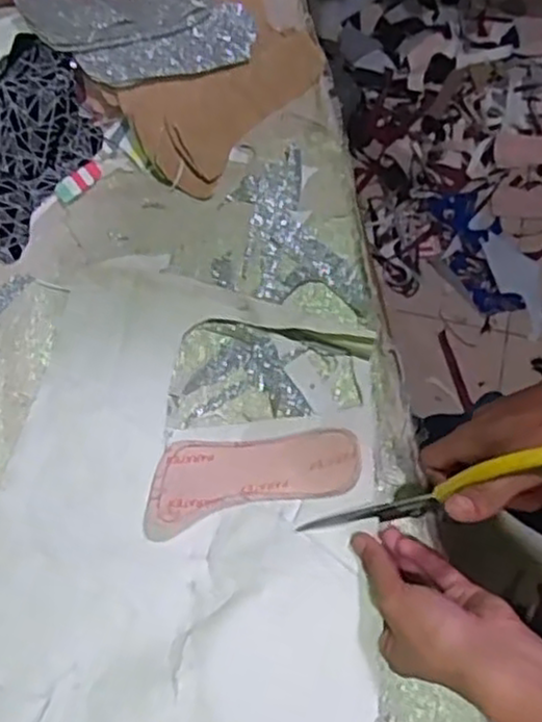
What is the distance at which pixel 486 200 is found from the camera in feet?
5.038

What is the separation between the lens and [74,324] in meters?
0.635

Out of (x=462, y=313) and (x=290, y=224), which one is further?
(x=462, y=313)

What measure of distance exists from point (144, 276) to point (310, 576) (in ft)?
0.941

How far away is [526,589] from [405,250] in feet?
2.159

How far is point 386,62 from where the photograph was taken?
1.616 meters

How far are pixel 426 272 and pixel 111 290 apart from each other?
0.951 metres

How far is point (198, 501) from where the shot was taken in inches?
22.62

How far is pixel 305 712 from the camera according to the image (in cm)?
53.4

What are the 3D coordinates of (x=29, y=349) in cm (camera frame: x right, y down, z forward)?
(-20.4, -1.0, 62.5)

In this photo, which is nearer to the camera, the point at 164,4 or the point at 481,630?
the point at 481,630

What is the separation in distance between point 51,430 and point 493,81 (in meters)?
1.344

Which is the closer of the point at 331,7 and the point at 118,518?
the point at 118,518

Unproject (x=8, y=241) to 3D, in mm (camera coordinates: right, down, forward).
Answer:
(-233, -106, 654)

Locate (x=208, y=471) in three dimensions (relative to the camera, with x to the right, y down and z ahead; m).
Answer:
(-0.050, 0.087, 0.592)

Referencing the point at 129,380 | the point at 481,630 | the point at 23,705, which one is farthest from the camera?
the point at 129,380

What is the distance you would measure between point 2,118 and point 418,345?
38.15 inches

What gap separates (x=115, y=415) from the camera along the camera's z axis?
61.3cm

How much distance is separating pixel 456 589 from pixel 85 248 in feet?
1.342

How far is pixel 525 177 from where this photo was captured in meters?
1.556

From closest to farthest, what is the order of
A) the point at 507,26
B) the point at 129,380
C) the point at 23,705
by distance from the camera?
the point at 23,705, the point at 129,380, the point at 507,26

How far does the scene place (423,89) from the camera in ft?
5.208

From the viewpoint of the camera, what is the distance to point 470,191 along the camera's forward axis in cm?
153.7
